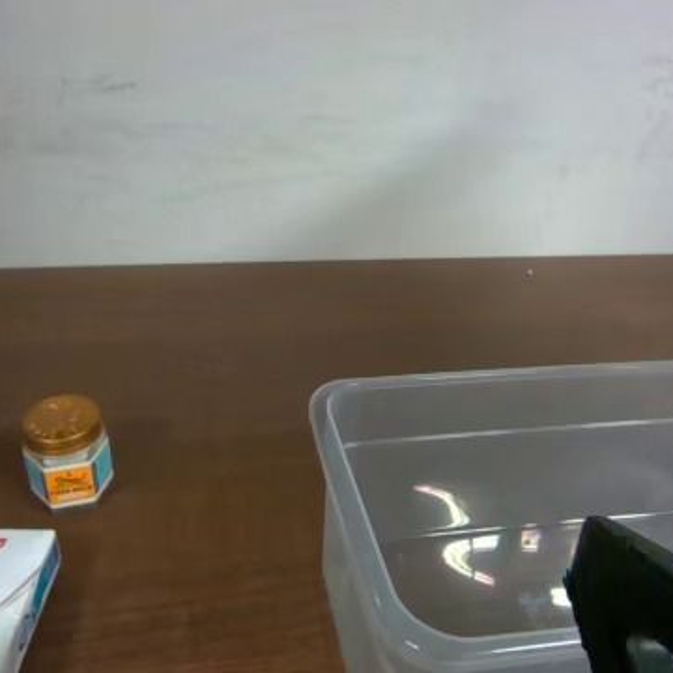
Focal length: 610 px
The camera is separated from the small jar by 0.30 meters.
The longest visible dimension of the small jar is 0.06 meters.
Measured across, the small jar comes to 0.04 meters.
